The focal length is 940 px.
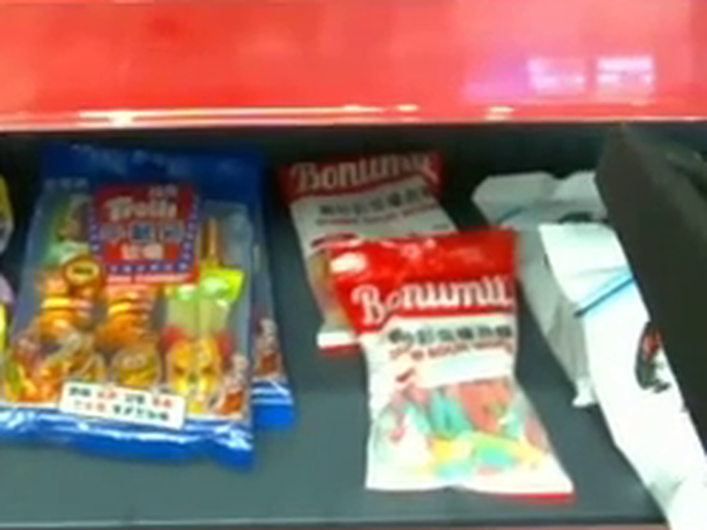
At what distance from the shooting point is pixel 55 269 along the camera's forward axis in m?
0.575

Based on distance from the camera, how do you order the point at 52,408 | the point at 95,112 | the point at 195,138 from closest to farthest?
the point at 95,112 → the point at 52,408 → the point at 195,138

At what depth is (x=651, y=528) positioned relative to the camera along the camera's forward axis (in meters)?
0.582

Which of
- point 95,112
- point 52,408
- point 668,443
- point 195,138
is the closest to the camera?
point 95,112

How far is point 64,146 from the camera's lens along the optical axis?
0.635 m

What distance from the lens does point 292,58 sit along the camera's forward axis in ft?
0.779

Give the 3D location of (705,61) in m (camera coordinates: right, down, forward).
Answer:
(0.088, -0.053, 0.257)

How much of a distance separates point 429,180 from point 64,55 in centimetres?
46.9

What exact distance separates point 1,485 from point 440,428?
0.844ft

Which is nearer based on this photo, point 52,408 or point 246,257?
point 52,408

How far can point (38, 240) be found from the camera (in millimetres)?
586

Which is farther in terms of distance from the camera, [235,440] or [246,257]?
[246,257]

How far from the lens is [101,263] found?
0.581 m

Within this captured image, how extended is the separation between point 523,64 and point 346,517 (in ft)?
1.181

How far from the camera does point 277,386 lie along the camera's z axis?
58.1 centimetres

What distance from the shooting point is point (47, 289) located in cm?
56.7

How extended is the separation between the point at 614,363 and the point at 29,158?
40.3 centimetres

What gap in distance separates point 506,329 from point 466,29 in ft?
1.270

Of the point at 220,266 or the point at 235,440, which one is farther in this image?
the point at 220,266

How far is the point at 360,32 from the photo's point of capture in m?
0.238

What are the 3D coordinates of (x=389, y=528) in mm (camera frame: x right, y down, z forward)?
(17, 147, 551)

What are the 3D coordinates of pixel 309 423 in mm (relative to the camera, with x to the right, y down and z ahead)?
(-28, 96, 582)

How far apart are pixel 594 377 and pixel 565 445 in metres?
0.045
